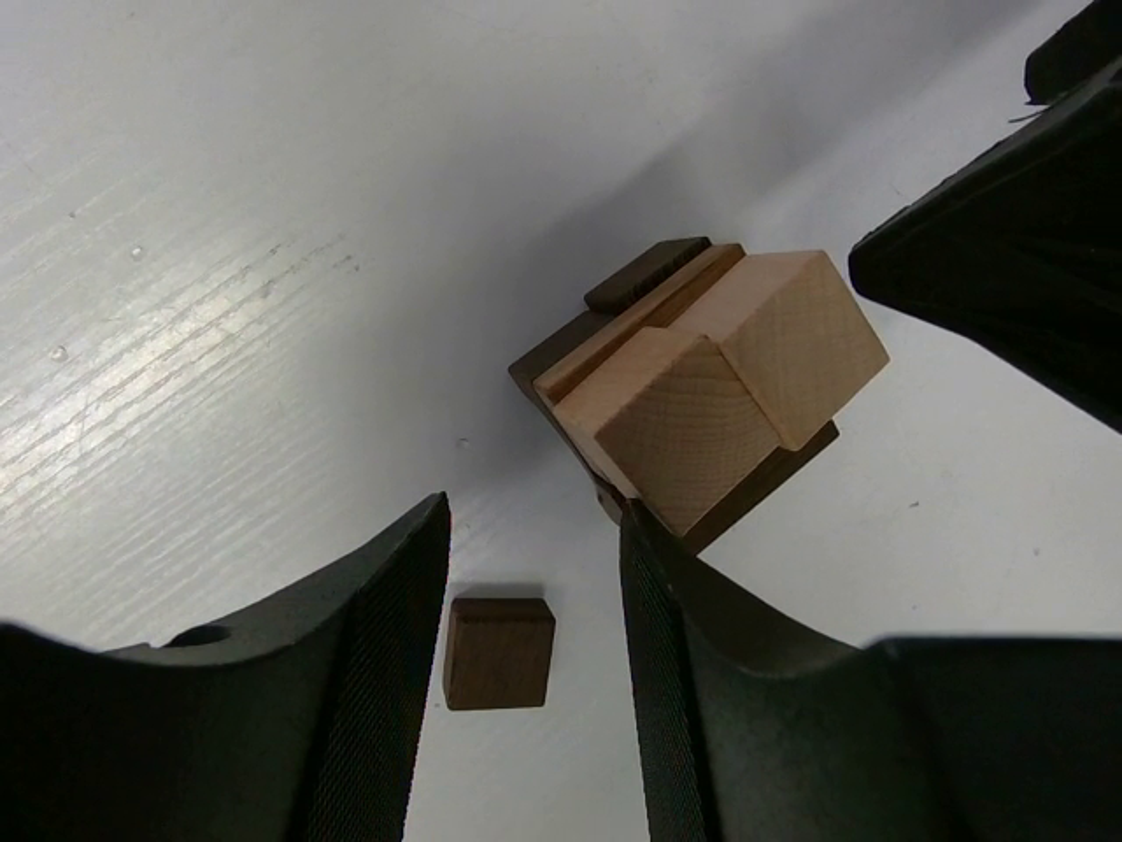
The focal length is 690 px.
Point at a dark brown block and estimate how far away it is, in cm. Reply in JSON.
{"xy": [500, 639], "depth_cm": 19.9}
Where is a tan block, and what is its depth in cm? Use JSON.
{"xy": [784, 320], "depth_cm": 13.5}
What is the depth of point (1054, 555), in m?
0.274
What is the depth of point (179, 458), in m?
0.178
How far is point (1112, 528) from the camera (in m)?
0.280
